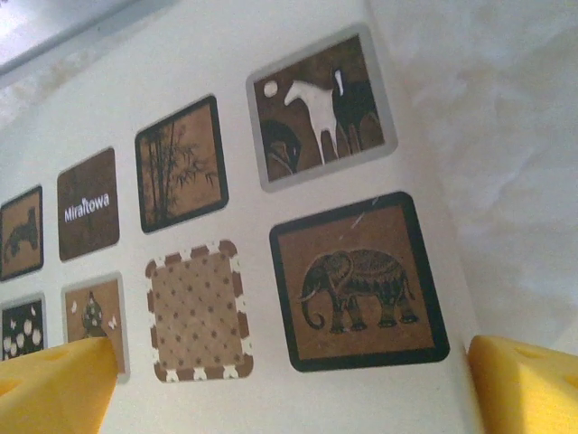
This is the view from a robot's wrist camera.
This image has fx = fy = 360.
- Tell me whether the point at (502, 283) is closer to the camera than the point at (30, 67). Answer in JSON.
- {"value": true}
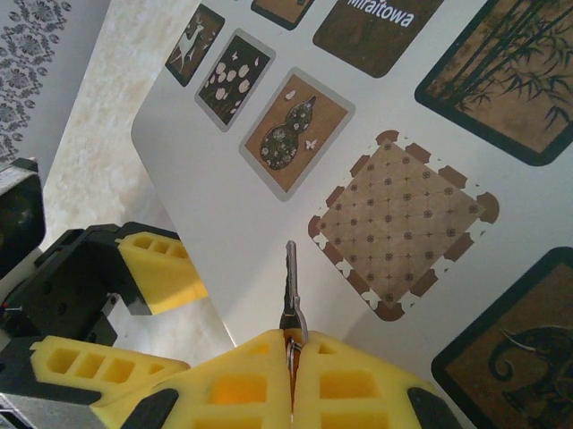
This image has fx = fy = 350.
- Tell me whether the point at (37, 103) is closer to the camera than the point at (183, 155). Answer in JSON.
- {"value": false}
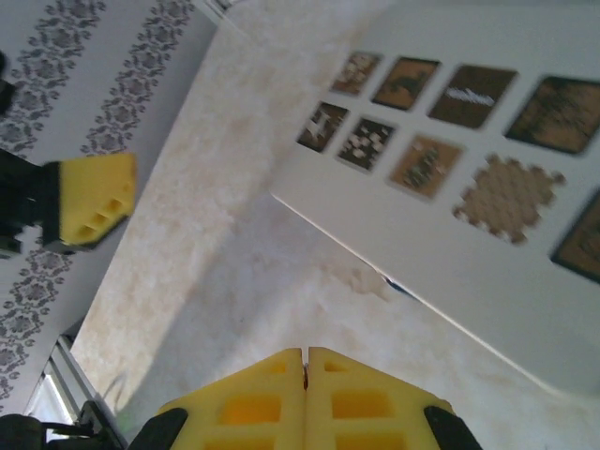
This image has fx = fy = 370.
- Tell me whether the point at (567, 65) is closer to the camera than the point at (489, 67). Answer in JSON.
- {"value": true}
